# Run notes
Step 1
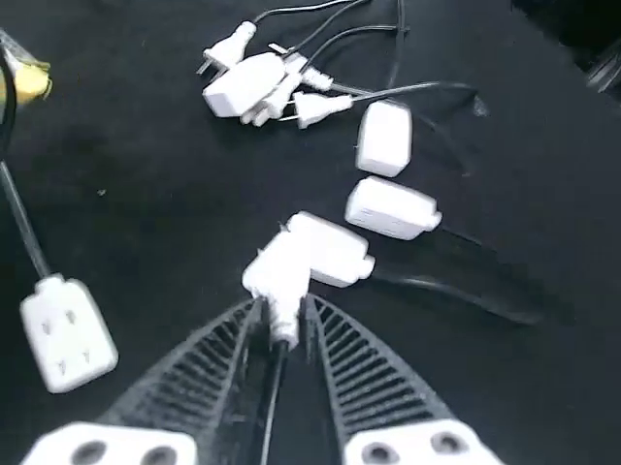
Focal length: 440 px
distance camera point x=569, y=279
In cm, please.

The camera is 33 centimeters from point x=569, y=279.

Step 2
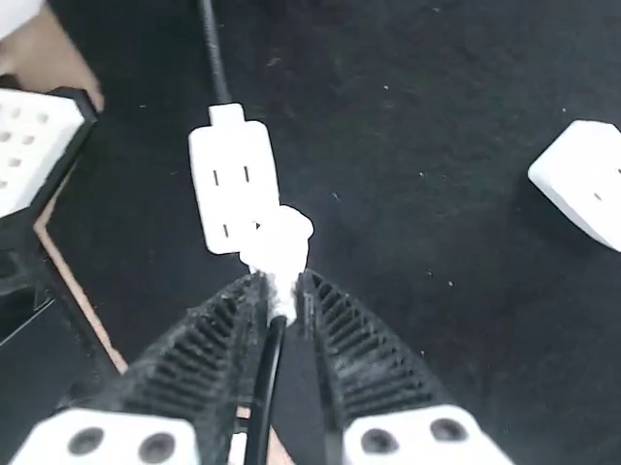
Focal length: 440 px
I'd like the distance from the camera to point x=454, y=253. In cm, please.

Looks like 19 centimeters.

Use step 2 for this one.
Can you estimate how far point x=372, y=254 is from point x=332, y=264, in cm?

That's roughly 2 centimeters.

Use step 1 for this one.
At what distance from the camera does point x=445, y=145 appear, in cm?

Around 34 centimeters.

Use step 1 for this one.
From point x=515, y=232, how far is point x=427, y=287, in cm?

Close to 8 centimeters.

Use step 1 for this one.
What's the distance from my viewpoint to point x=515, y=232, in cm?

Roughly 33 centimeters from the viewpoint.

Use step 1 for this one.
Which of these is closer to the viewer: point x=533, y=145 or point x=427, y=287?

That's point x=427, y=287.

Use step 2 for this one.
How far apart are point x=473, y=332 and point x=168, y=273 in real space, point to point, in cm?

Estimated: 14 centimeters.

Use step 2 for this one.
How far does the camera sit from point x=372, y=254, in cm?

About 19 centimeters.

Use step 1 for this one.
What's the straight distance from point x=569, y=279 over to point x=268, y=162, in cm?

Just about 24 centimeters.

